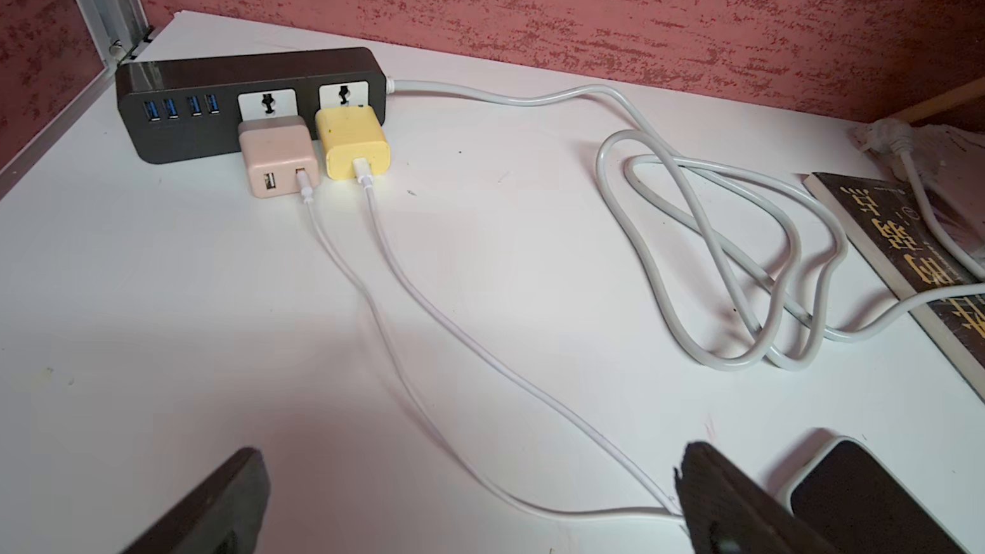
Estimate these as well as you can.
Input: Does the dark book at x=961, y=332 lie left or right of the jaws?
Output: right
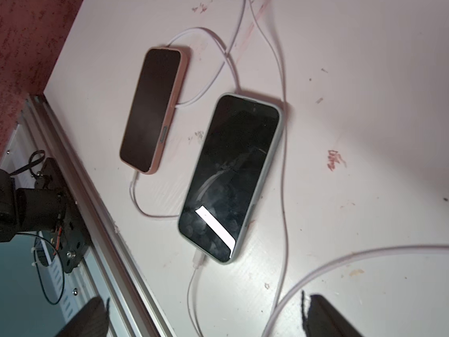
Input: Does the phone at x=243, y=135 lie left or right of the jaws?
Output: right
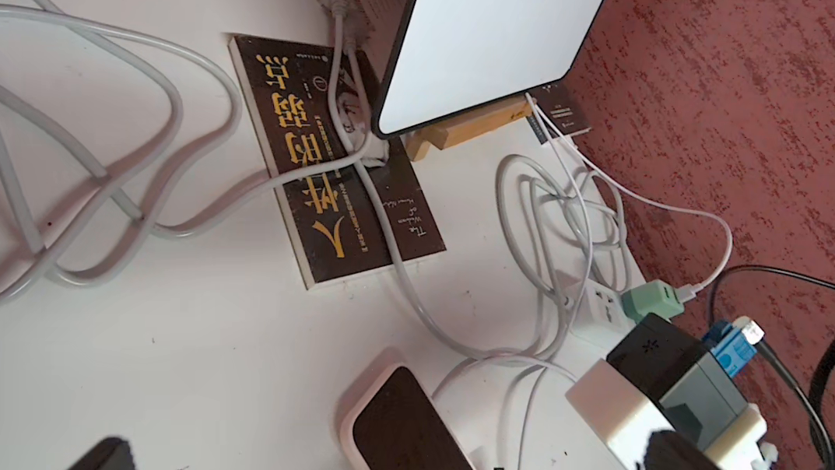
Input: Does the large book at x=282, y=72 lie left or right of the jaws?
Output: left
